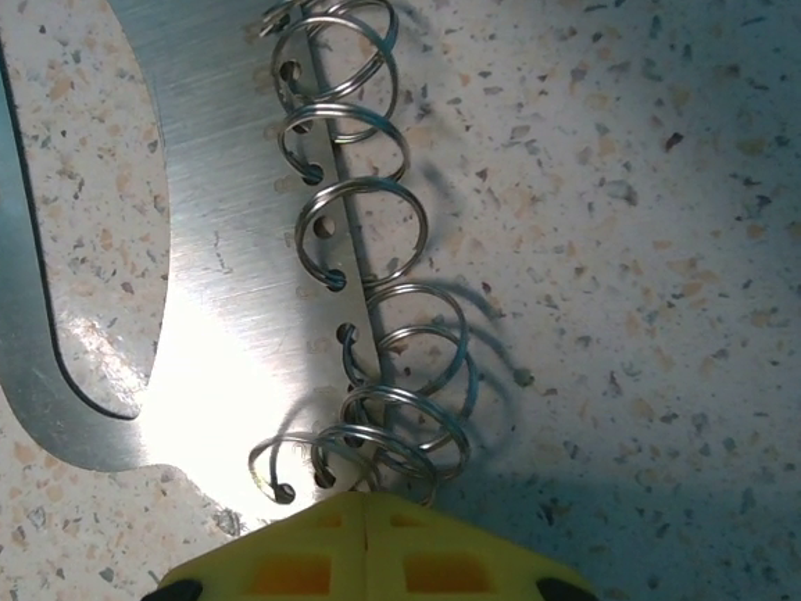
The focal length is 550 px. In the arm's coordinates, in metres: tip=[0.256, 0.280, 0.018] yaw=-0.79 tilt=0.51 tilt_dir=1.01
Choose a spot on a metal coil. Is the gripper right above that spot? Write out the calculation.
Metal coil: at (303, 11)
Spot straight below the gripper: (371, 507)
Gap right in the picture ≈ -0.012 m
Gap up in the picture ≈ 0.095 m
Picture right, in the arm's axes = (cos(yaw), sin(yaw)) = (cos(-0.79), sin(-0.79)) = (0.704, -0.710)
Picture up, in the arm's axes = (-sin(yaw), cos(yaw)) = (0.710, 0.704)
Move = gap right × picture right + gap up × picture up = -0.012 × (0.704, -0.710) + 0.095 × (0.710, 0.704) = (0.059, 0.075) m
Target = tip + move = (0.256, 0.280) + (0.059, 0.075) = (0.315, 0.355) m
Length of the move = √(0.059² + 0.075²) = 0.095 m
Lined up (within 0.02 m)? 0.095 ≥ 0.02, so no
